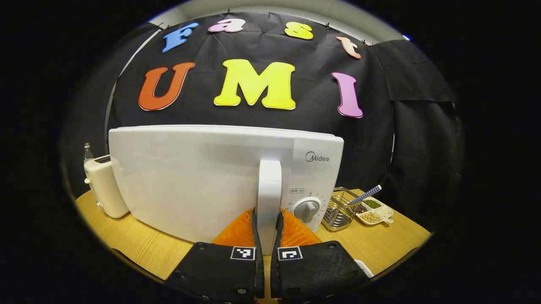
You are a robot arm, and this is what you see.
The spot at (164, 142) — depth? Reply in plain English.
Along the camera's viewing axis, the spot at (164, 142) is 13.2 cm out.
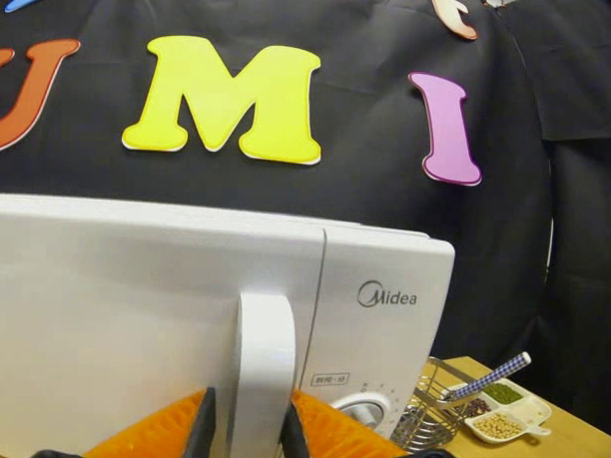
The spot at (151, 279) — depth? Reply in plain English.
Along the camera's viewing axis, the spot at (151, 279) is 11.6 cm out.
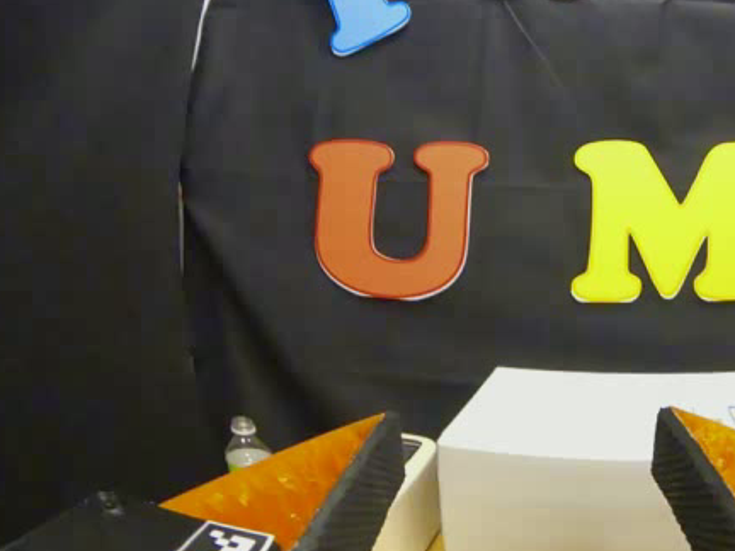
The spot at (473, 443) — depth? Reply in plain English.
Along the camera's viewing axis, the spot at (473, 443) is 51.9 cm out.
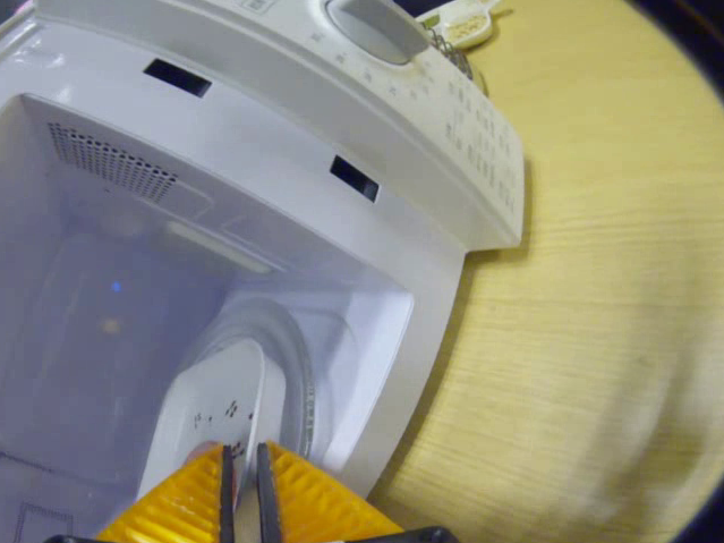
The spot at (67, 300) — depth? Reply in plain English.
Along the camera's viewing axis, the spot at (67, 300) is 23.3 cm out.
